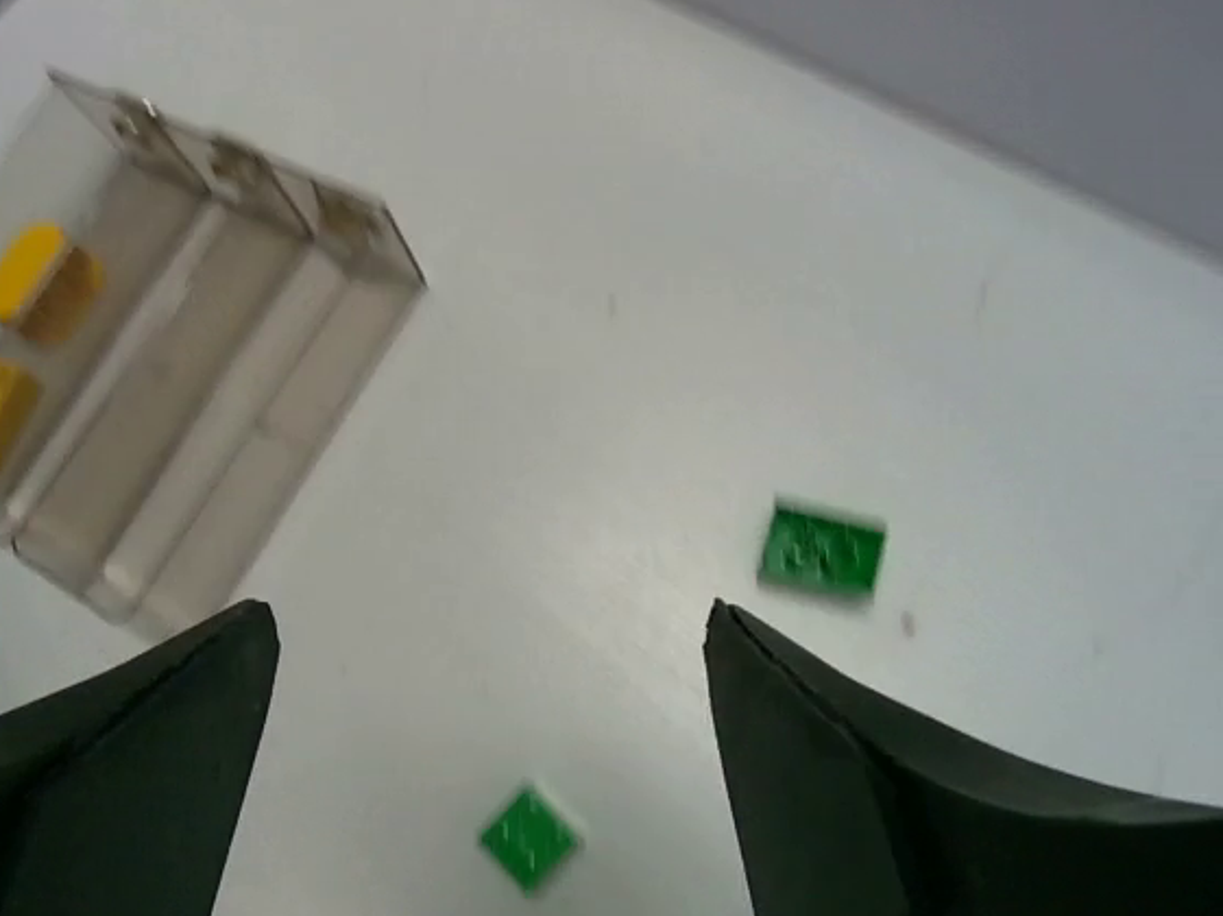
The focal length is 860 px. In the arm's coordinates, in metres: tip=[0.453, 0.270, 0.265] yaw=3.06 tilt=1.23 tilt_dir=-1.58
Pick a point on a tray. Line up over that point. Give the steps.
Tray: pixel (264, 406)
Spot straight below the gripper: (620, 747)
Error right in the image ≈ -0.185 m
Error up in the image ≈ 0.180 m
Image right, in the arm's axes = (cos(yaw), sin(yaw)) = (cos(3.06), sin(3.06)) = (-0.997, 0.082)
Image up, in the arm's axes = (-sin(yaw), cos(yaw)) = (-0.082, -0.997)
Move = error right × image right + error up × image up = -0.185 × (-0.997, 0.082) + 0.180 × (-0.082, -0.997) = (0.170, -0.195) m
Target = tip + move = (0.453, 0.270) + (0.170, -0.195) = (0.623, 0.075) m
Length of the move = √(0.170² + (-0.195)²) = 0.259 m
Already lined up (within 0.02 m)? 0.259 ≥ 0.02, so no
